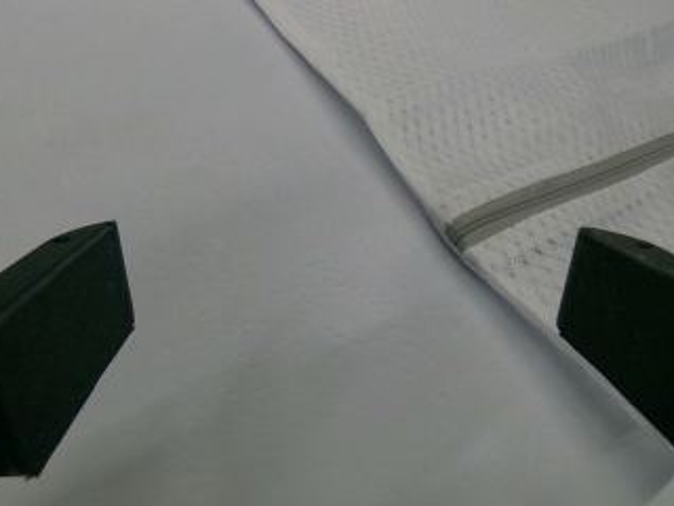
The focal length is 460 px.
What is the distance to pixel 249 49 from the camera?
21.9 centimetres

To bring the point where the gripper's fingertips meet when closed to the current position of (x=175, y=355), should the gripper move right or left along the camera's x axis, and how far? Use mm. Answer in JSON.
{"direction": "left", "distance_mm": 51}

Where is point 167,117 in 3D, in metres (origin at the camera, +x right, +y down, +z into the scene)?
(-0.070, -0.056, 0.184)

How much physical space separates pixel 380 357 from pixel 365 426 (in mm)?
22

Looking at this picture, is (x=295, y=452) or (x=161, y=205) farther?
(x=161, y=205)

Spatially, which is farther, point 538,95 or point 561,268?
point 538,95

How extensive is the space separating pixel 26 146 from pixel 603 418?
216 mm

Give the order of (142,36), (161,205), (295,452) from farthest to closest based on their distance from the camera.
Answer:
(142,36) → (161,205) → (295,452)

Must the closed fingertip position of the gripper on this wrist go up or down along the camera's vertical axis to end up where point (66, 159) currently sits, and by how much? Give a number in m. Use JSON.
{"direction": "up", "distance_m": 0.037}

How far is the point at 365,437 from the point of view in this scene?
0.126 metres

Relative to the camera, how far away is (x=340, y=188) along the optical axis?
17.7 cm

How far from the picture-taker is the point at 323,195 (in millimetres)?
174

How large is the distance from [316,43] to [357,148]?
74 millimetres

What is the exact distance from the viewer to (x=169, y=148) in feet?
0.572

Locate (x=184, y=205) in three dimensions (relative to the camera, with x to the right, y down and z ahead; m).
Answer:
(-0.054, -0.017, 0.160)

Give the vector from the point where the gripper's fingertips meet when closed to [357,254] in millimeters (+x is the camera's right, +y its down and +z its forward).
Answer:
(3, -2, 49)

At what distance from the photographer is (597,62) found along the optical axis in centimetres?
25.7

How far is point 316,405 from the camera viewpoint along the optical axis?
0.422 ft

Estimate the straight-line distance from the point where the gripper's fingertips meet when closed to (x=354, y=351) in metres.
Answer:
0.040

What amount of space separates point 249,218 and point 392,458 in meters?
0.090

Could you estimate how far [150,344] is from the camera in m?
0.130

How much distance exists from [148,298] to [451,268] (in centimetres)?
10.2

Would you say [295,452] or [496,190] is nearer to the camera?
[295,452]

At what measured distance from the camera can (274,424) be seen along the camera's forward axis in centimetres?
12.4

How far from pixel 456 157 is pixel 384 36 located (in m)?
0.090

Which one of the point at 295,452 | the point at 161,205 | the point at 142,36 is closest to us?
the point at 295,452

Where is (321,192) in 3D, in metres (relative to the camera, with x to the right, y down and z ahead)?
(-0.006, -0.023, 0.174)
